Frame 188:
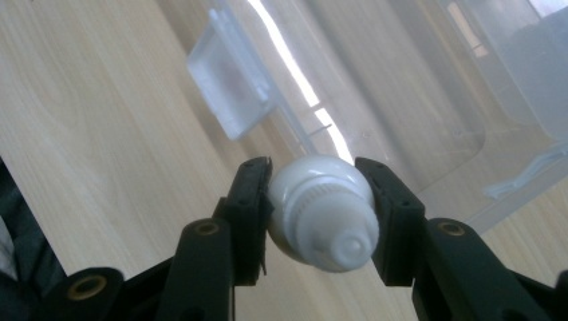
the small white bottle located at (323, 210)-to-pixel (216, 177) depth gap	186 millimetres
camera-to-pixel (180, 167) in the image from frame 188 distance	253 millimetres
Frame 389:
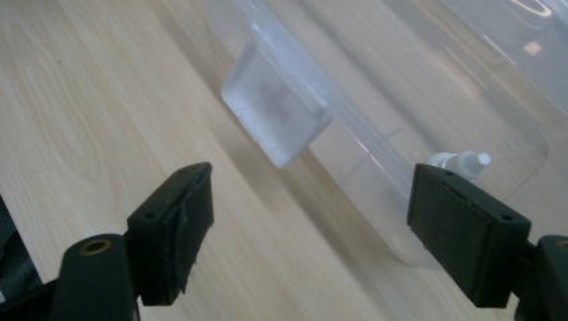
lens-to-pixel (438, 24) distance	282 millimetres
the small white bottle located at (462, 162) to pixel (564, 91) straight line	200 millimetres
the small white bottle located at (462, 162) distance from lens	160 millimetres
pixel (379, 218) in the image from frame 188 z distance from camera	80 millimetres
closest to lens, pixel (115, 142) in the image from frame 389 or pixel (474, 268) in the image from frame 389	pixel (474, 268) in the image from frame 389
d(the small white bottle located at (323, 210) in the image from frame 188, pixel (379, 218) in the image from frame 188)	21 millimetres
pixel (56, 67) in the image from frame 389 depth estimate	254 millimetres
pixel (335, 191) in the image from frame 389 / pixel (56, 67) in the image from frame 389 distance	264 millimetres
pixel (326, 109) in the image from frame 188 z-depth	267 millimetres
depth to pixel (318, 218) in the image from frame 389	223 millimetres
